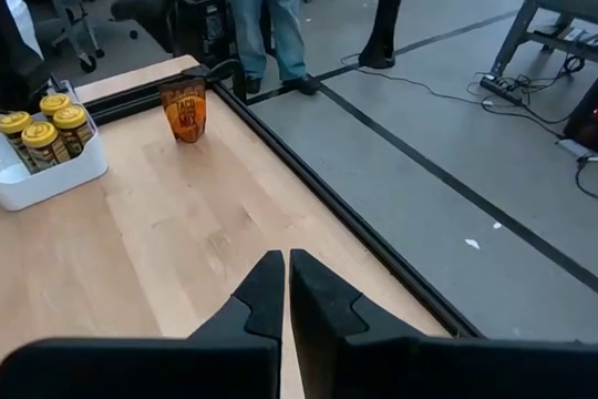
In the displayed image, does the white tray at (20, 188) lie down or up relative to the brown packet?
down
The white tray at (20, 188) stays where it is. Does the brown packet need to be moved left or right to reach it?
left
With an aperture of 200 mm, is the gripper too narrow for the brown packet? Yes or no?
no
